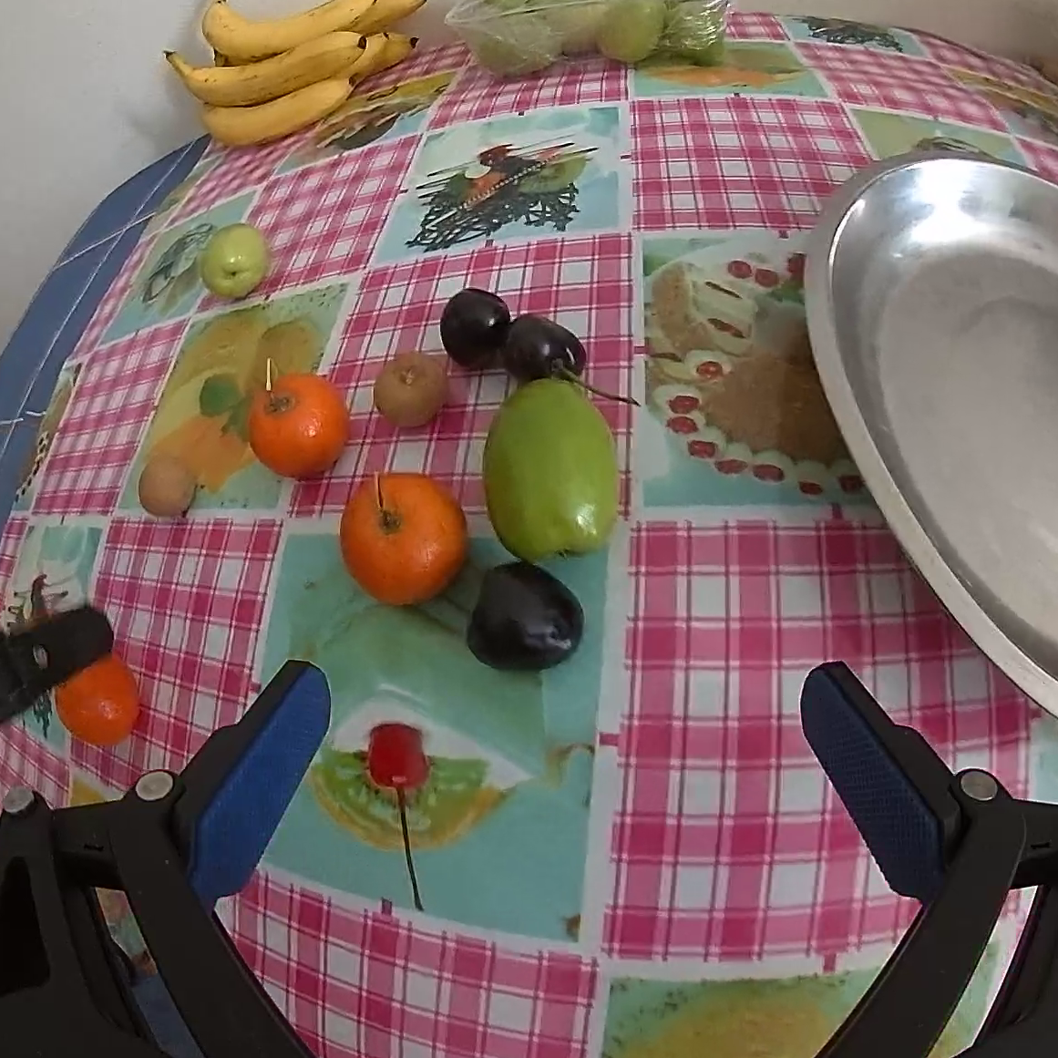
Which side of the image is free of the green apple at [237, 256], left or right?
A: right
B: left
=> A
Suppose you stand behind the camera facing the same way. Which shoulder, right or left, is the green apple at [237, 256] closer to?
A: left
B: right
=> A
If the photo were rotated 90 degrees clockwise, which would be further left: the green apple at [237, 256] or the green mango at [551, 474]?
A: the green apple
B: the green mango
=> B
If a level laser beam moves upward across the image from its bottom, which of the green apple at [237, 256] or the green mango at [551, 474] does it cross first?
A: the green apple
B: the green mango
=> B
